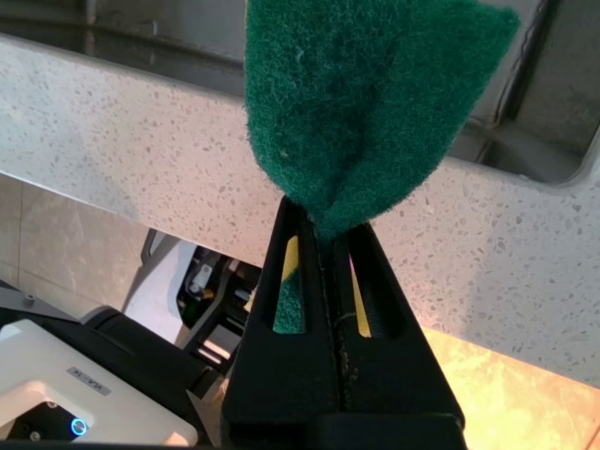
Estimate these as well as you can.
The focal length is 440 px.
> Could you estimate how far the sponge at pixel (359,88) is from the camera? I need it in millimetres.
About 100 mm
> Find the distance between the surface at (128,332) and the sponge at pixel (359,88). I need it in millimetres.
About 476 mm
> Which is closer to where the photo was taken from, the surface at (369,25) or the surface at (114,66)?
The surface at (369,25)
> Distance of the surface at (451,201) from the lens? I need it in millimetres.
About 260 mm
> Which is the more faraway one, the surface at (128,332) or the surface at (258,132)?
The surface at (128,332)
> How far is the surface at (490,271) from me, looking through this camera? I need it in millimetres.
About 265 mm
